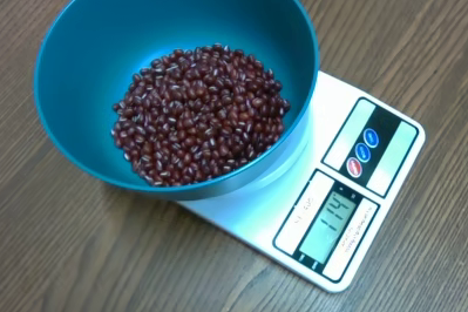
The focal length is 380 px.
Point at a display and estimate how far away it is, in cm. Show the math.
Location: (338, 209)
Edge pixels: (311, 257), (344, 197)
Size in the image = √((344 - 311)² + (257 - 197)²) = 68 px
True size ≈ 5.0 cm
Distance from the camera = focal length × true size / size in the image = 380 × 5.0 / 68 = 27.9 cm
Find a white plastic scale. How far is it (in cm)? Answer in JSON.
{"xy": [306, 214], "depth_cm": 27.7}
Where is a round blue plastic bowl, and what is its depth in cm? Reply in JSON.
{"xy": [116, 29], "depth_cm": 26.5}
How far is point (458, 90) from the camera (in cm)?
33.1
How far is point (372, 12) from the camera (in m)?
0.360
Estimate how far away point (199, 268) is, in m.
0.287
